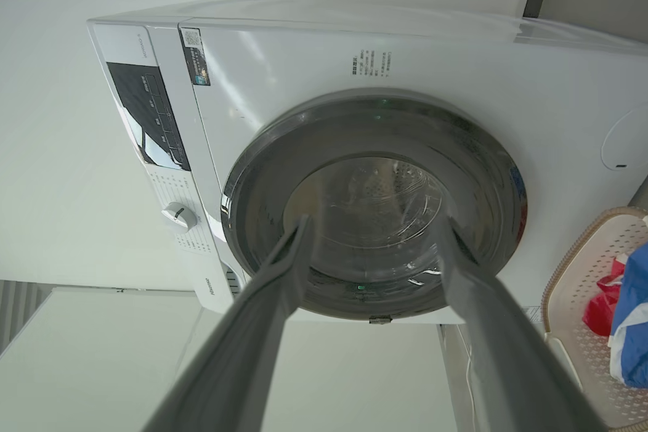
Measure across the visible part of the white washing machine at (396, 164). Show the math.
Real size ≈ 80.1 cm
Opposite edges: (136, 152), (644, 177)
Size in pixels = √((644 − 136)² + (177 − 152)²) = 509 px
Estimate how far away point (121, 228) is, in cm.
127.6
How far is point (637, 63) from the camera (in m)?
0.374
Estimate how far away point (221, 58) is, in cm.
36.2
